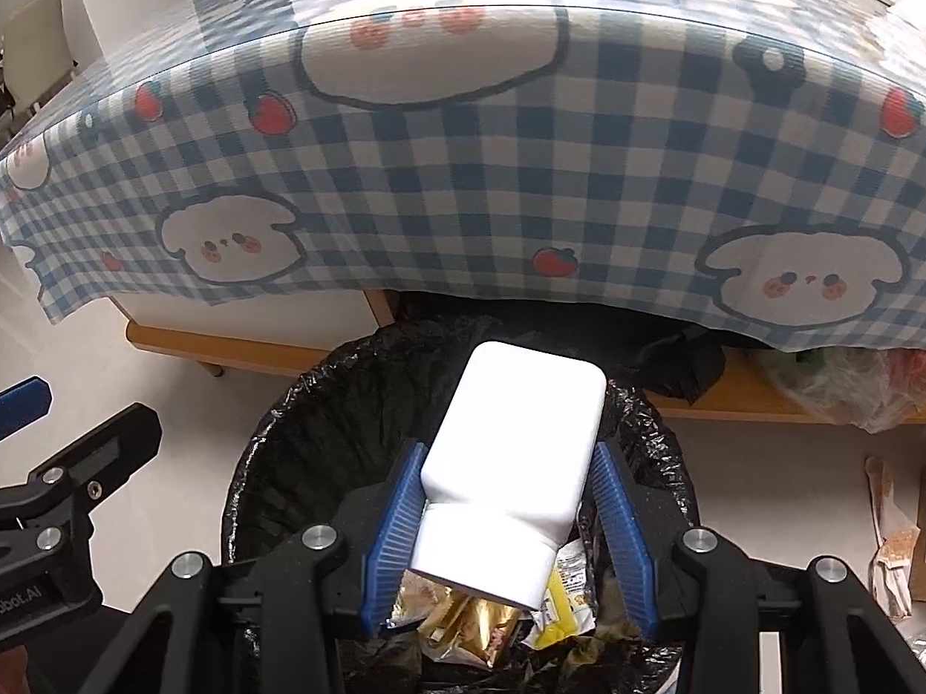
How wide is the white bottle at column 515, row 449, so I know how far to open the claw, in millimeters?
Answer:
Approximately 39 mm
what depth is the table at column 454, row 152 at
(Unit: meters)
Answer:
Approximately 0.180 m
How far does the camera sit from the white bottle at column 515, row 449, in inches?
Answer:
Approximately 4.4 in
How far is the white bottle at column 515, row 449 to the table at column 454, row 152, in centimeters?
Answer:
Approximately 12.8 cm
